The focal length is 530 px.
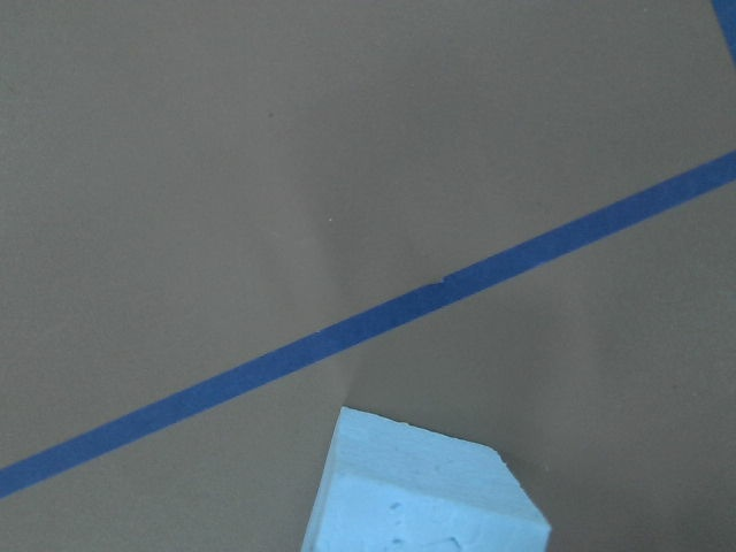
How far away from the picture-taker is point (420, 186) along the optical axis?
0.187 metres

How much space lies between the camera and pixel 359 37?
18.4cm

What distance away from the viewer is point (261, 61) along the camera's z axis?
184 millimetres

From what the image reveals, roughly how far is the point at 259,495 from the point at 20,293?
0.110m

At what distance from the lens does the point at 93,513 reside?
7.52 inches

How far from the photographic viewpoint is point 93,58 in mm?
183

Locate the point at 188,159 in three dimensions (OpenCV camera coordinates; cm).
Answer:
(-6.2, -4.1, 18.5)

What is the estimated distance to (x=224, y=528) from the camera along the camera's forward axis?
0.192 meters

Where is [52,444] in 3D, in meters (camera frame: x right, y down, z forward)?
(-0.112, 0.059, 0.190)

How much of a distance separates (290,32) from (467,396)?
14.2 centimetres

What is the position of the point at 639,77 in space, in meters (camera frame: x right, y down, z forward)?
(0.096, -0.071, 0.187)

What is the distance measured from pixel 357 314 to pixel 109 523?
11.7 cm

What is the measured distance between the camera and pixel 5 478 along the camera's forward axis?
0.621 ft

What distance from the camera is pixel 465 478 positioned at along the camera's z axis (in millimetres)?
154

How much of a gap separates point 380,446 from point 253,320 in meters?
0.063

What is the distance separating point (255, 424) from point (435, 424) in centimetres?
6.4

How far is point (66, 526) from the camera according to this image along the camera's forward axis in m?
0.191

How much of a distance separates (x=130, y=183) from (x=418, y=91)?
4.13 inches
